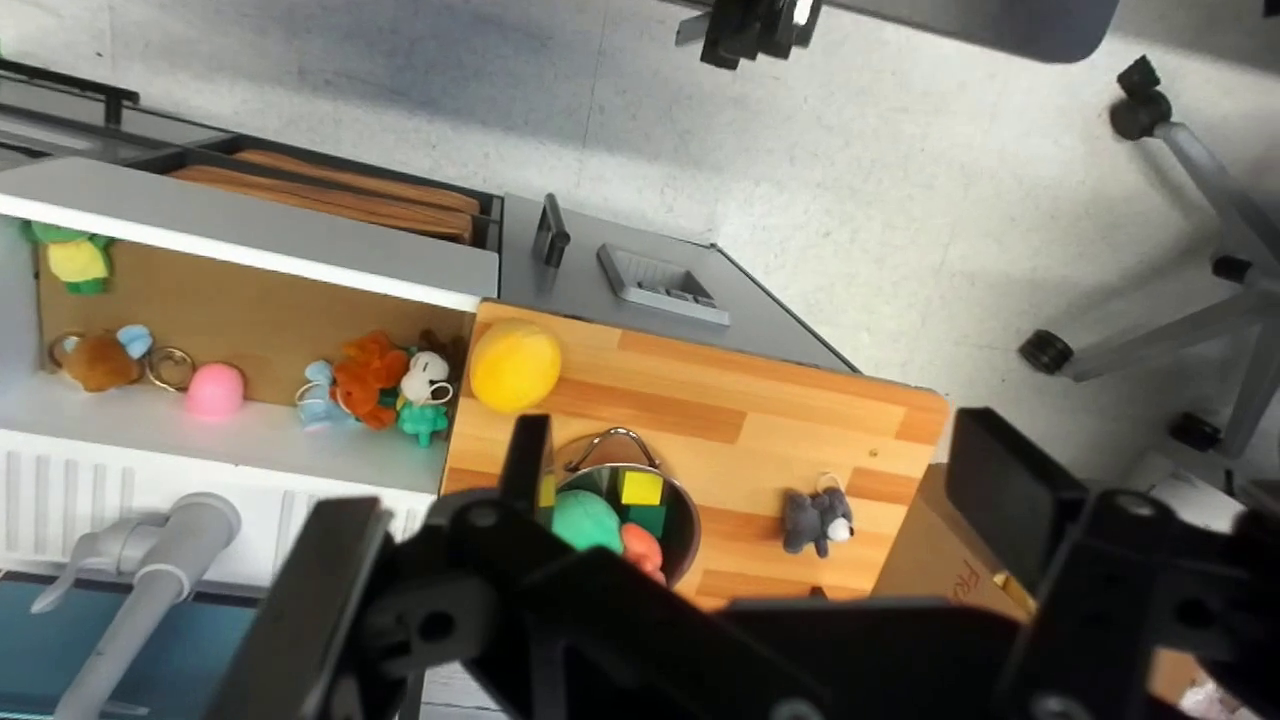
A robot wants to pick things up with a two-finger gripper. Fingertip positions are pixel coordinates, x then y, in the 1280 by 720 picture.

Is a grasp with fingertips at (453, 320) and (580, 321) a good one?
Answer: No

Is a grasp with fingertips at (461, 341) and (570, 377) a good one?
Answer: Yes

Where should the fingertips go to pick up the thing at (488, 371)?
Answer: [[458, 362], [572, 368]]

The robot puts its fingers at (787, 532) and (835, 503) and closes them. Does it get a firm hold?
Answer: No

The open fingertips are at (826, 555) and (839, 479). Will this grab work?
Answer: Yes

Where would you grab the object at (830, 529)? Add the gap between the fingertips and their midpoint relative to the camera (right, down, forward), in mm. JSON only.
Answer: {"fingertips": [[767, 543], [855, 491]], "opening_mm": 85, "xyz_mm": [144, 132, 614]}

